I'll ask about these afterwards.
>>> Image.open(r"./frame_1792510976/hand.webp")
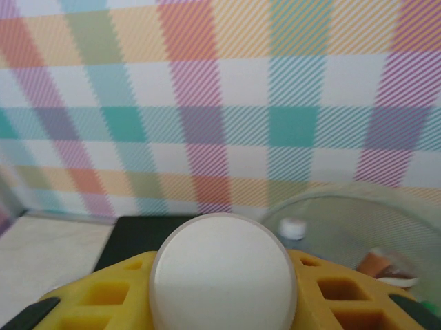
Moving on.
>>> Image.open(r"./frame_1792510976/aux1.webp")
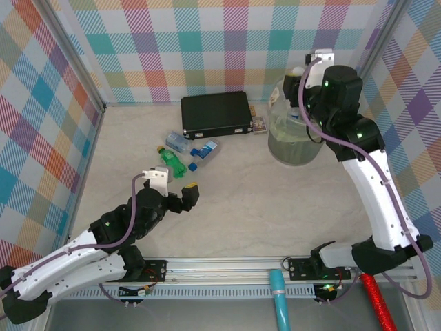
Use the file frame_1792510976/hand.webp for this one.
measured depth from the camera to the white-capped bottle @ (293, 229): 35 cm.
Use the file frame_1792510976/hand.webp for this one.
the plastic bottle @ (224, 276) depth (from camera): 7 cm.
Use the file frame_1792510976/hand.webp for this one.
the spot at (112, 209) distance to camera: 78 cm.
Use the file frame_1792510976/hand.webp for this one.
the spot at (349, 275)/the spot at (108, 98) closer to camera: The spot at (349, 275).
